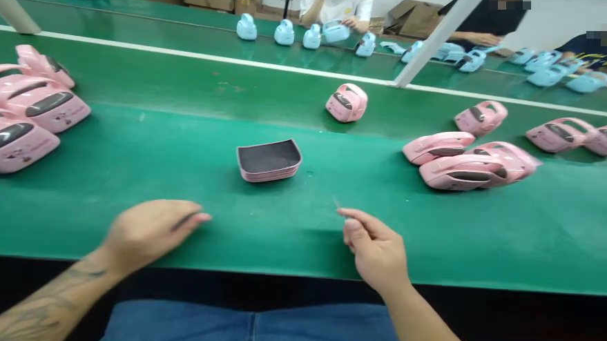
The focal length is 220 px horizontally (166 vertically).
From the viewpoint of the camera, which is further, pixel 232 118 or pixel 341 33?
pixel 341 33

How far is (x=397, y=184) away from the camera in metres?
0.497

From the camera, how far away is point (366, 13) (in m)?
0.983

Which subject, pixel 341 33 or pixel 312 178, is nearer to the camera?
pixel 312 178

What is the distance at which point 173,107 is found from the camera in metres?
0.482

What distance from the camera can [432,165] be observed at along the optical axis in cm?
48.5

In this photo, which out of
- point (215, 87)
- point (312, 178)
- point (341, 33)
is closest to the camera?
point (312, 178)

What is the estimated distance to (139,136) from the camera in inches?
16.36

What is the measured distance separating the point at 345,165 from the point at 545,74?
58.01 inches

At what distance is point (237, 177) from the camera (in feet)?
1.367

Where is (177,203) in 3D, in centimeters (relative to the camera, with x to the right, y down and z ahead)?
(-17.4, 5.9, 30.1)

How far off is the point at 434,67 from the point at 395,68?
0.859 ft

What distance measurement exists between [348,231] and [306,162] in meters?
0.206

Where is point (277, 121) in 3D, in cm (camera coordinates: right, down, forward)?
(-6.8, -16.9, 53.7)

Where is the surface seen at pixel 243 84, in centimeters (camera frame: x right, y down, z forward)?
(-18.9, -36.1, 62.2)

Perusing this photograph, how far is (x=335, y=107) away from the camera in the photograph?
56.6 centimetres

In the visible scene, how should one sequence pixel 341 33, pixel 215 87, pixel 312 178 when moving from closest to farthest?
1. pixel 312 178
2. pixel 215 87
3. pixel 341 33

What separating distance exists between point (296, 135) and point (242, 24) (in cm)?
76.6

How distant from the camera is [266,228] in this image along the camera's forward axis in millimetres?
376

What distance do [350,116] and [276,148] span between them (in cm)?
29.2

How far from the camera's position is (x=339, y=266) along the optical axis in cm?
38.7

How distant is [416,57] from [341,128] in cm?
44.0
